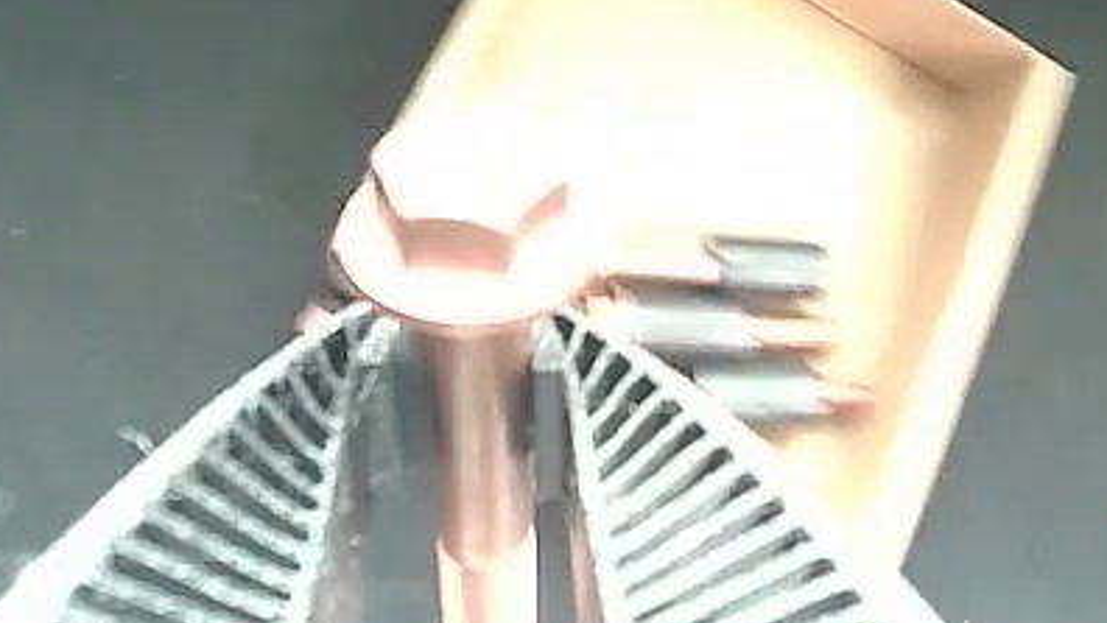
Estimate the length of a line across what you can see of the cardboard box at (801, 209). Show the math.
True size: about 17.0 cm
Edge pixels: (462, 3), (987, 323)
Size in the image = sqrt((987 - 462)^2 + (323 - 3)^2) = 615 px
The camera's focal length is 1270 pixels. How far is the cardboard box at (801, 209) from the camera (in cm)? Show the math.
Depth = focal length * true size / size in the image = 1270 * 17.0 / 615 = 35.1 cm
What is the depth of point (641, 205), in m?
0.361
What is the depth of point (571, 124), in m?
0.364
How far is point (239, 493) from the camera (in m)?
0.099
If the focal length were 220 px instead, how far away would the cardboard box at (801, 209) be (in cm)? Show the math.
Depth = focal length * true size / size in the image = 220 * 17.0 / 615 = 6.1 cm
